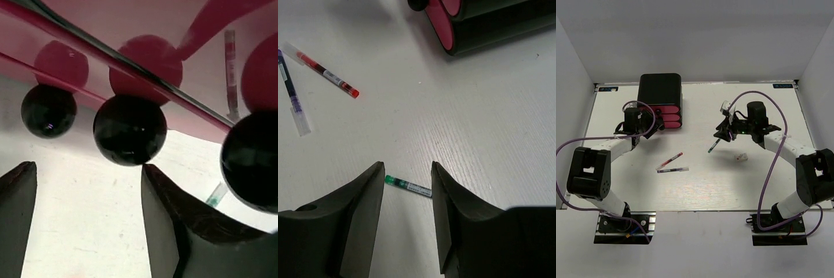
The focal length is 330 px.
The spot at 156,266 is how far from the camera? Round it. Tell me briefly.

11 centimetres or so.

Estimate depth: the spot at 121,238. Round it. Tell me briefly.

Close to 30 centimetres.

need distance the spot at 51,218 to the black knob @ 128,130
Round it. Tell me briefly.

Looks like 14 centimetres.

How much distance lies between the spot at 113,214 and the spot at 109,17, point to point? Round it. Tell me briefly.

About 24 centimetres.

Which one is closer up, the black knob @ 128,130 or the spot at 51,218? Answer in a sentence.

The black knob @ 128,130 is closest.

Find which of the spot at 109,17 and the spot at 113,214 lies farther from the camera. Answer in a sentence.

The more distant is the spot at 113,214.

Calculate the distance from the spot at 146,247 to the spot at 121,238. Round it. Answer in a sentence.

It comes to 4 centimetres.

